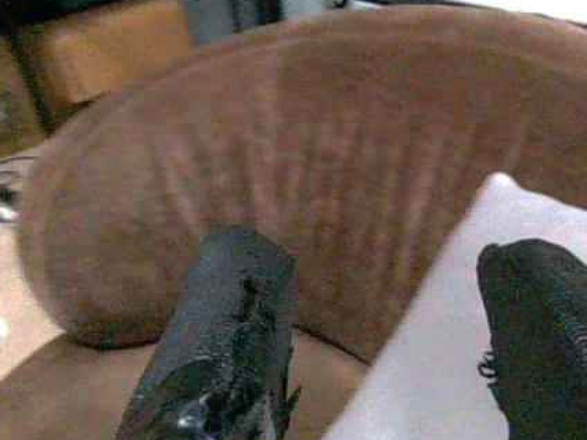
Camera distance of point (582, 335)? ~6.6 cm.
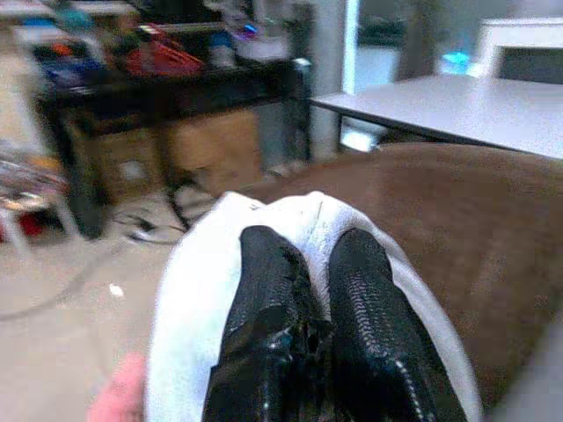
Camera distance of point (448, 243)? ~56.4 cm.
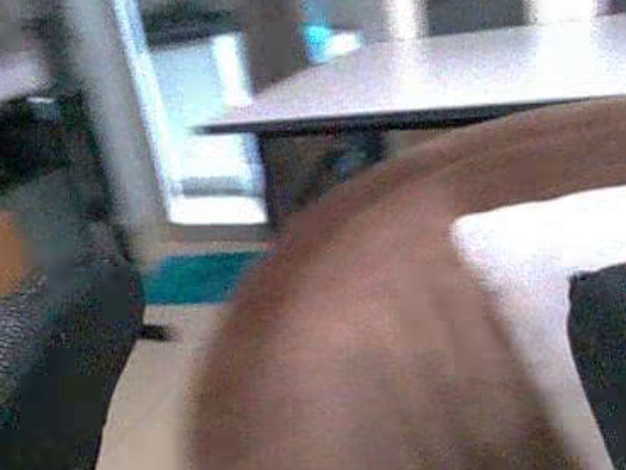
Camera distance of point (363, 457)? ~61.4 cm.
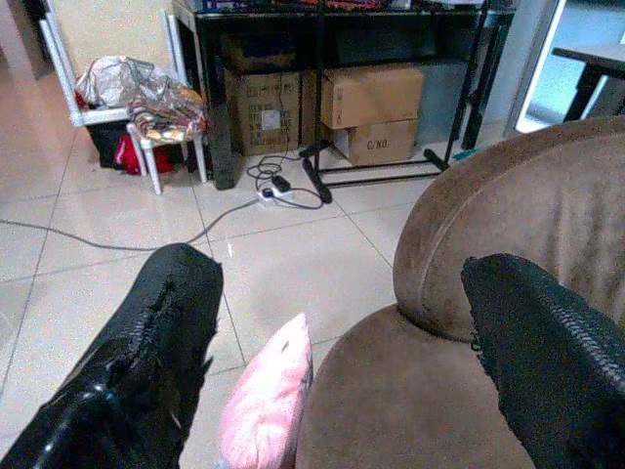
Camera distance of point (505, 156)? ~56.0 cm.
